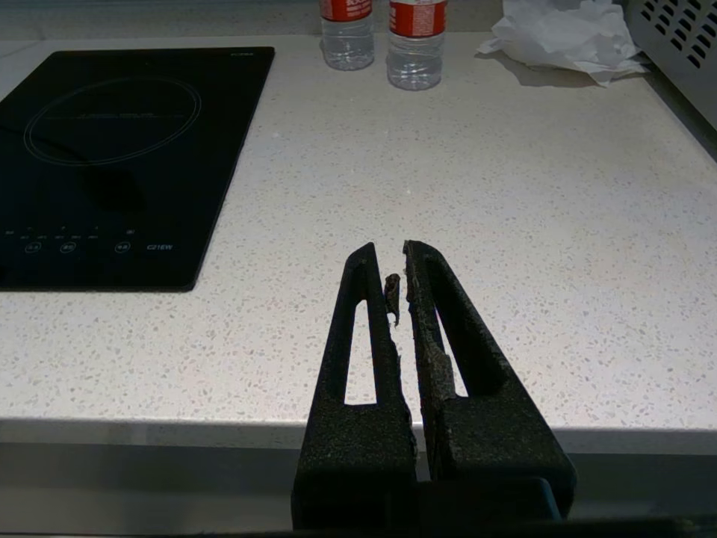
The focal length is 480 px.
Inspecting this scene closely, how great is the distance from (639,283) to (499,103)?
0.861 feet

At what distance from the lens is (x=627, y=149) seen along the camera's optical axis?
17.77 inches

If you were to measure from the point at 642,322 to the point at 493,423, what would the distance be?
0.965 ft

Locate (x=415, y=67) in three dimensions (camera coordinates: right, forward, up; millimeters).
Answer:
(63, 526, 220)

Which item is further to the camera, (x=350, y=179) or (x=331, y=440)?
(x=350, y=179)

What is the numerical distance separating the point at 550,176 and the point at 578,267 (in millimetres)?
110

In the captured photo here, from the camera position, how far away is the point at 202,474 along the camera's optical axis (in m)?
0.34

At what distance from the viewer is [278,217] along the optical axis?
15.85 inches

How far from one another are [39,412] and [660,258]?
0.44m

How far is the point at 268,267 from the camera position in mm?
364

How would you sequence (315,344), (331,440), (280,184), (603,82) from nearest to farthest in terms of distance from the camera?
(331,440) → (315,344) → (280,184) → (603,82)

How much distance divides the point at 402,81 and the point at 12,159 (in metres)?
0.41

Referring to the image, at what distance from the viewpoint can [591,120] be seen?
48.8 centimetres

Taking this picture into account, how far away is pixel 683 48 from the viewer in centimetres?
47.1

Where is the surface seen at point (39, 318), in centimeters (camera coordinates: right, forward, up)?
(-22.5, 33.8, -3.5)

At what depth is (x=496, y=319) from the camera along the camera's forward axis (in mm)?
324

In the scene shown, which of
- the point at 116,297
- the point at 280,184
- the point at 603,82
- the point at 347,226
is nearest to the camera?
the point at 116,297

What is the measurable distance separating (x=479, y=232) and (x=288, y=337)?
0.17m

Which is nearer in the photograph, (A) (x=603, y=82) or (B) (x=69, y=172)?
(B) (x=69, y=172)

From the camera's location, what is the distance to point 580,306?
1.079ft

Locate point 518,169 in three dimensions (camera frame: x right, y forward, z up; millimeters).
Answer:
(145, 435, 90)

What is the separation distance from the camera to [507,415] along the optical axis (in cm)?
7.9

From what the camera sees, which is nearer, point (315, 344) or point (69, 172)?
point (315, 344)
